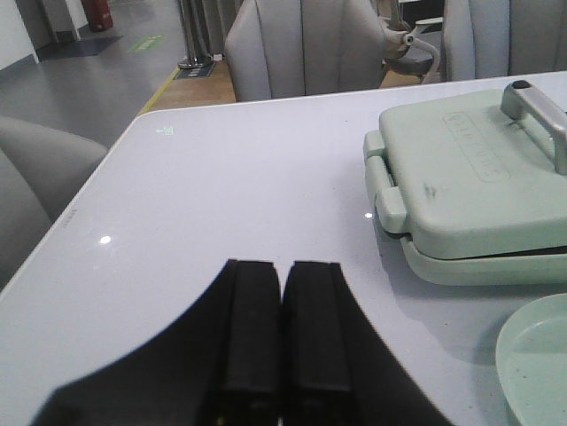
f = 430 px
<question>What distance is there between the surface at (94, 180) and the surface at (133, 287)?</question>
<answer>It comes to 29.0 centimetres.</answer>
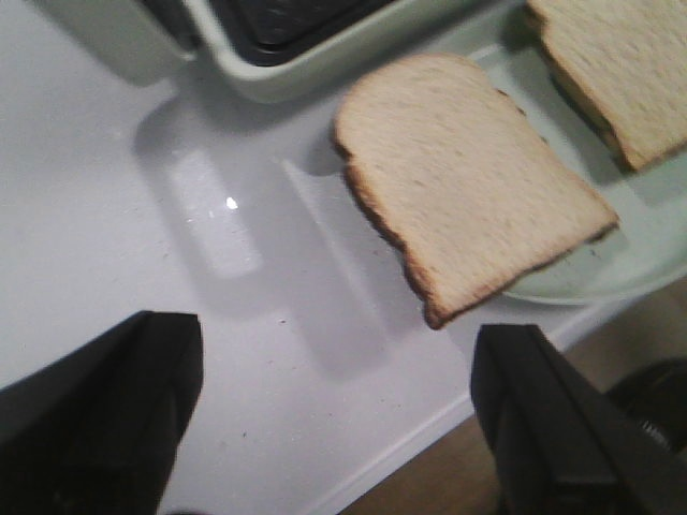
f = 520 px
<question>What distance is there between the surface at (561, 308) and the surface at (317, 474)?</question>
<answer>It comes to 14.9 centimetres.</answer>
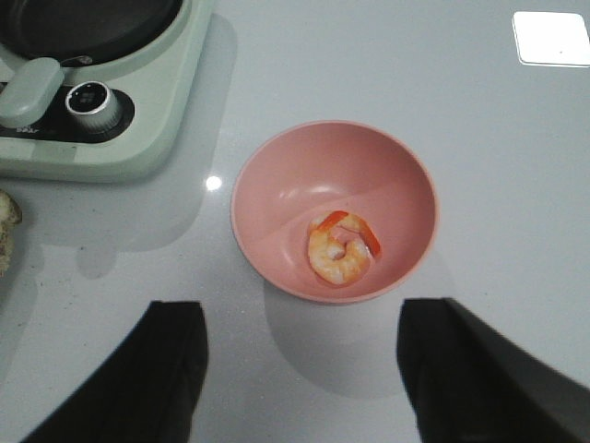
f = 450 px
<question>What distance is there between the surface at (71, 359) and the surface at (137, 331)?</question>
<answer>It comes to 25.8 centimetres.</answer>
